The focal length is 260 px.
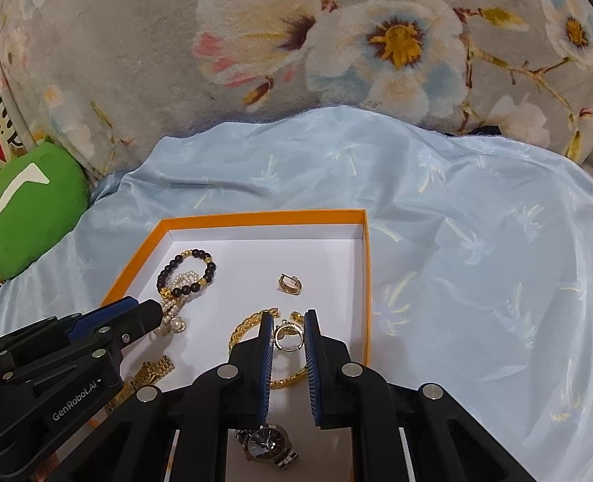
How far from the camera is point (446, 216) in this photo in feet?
0.68

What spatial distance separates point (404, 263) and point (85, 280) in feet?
1.13

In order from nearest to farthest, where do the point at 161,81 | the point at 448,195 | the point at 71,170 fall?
the point at 448,195 < the point at 161,81 < the point at 71,170

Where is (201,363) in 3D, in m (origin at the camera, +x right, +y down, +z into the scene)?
(-0.065, 0.083, 0.158)

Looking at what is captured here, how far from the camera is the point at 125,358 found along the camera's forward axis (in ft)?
0.53

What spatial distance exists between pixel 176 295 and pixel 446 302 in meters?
0.20

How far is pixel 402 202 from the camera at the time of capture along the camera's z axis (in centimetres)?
23.0

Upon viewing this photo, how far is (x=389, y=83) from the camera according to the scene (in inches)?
10.95

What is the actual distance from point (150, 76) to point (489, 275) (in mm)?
474

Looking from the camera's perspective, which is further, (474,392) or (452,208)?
(452,208)

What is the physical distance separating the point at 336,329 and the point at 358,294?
0.105 feet

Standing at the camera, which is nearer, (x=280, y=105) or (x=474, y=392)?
(x=474, y=392)

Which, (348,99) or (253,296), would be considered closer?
(253,296)

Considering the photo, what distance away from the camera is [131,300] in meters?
0.15

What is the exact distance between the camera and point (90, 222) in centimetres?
33.8

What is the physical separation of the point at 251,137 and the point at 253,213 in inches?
5.45

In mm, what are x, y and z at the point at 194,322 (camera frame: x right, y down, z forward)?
(-79, 62, 185)

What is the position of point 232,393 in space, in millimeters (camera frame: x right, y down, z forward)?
(-19, 46, 68)

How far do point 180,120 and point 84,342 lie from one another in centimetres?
37.3

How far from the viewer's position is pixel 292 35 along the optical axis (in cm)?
24.9

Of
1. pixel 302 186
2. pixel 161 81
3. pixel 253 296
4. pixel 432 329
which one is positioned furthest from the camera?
pixel 161 81

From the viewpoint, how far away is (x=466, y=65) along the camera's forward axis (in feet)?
0.76

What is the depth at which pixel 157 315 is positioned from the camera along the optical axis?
14.6 centimetres
